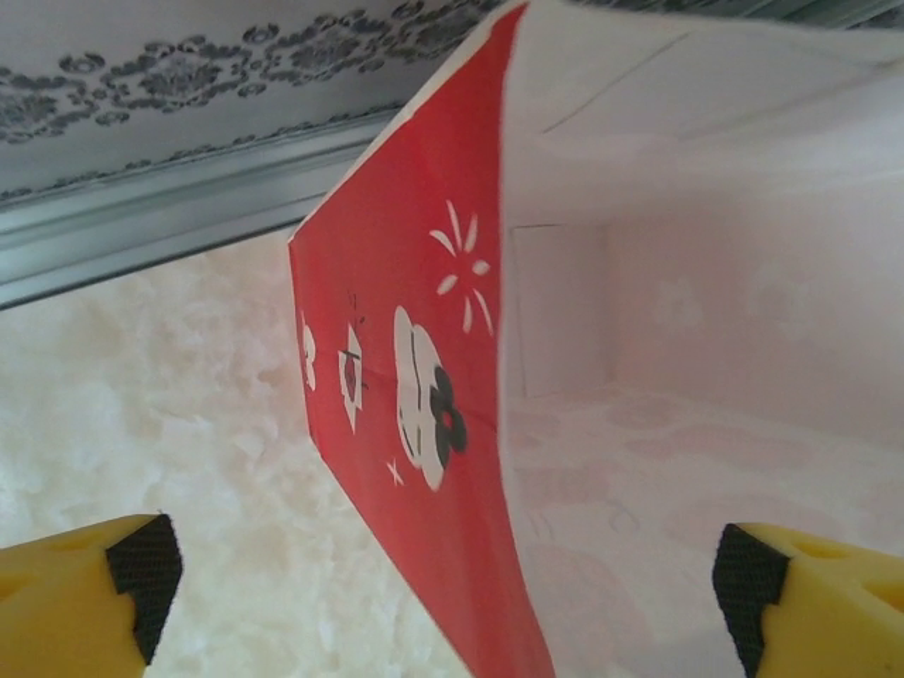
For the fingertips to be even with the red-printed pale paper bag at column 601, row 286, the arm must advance 28.6 cm.
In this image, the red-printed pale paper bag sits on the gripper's right.
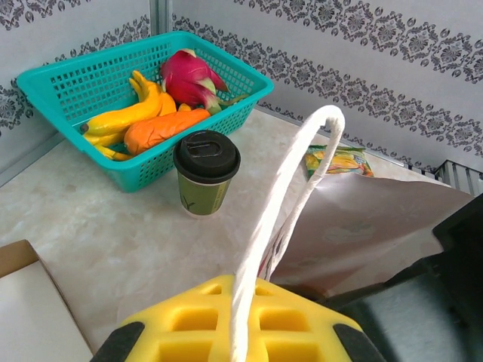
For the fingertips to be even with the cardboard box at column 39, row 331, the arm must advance 14.3 cm.
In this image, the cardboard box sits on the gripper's left.
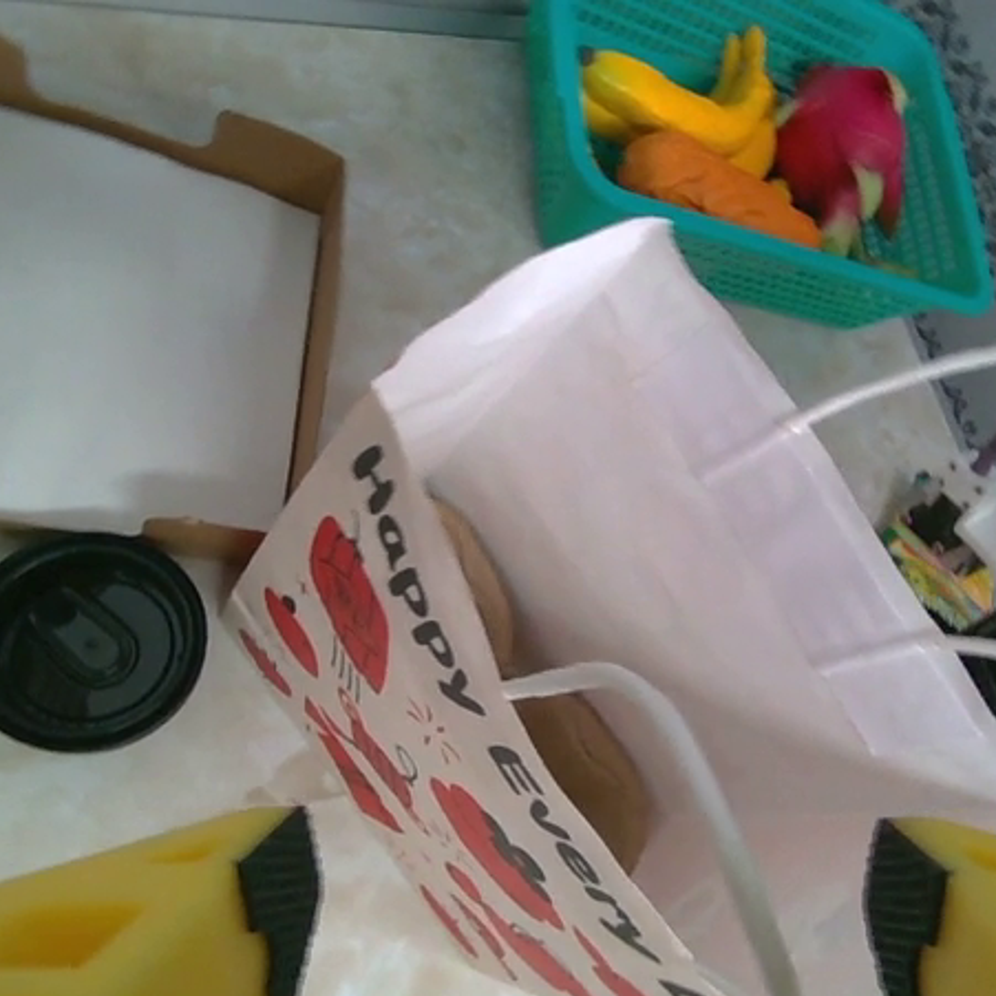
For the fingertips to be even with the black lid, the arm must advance 23.4 cm.
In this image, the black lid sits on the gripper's left.
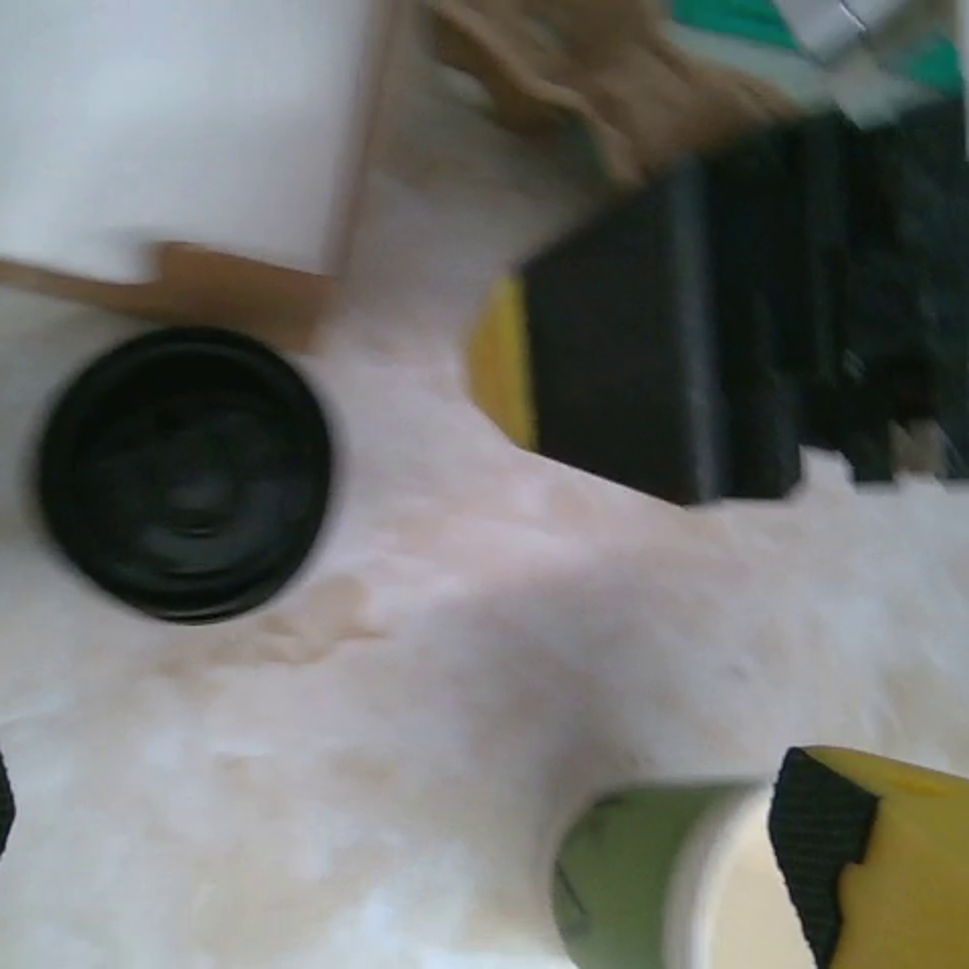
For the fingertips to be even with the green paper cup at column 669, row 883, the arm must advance 5.9 cm.
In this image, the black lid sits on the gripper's left.
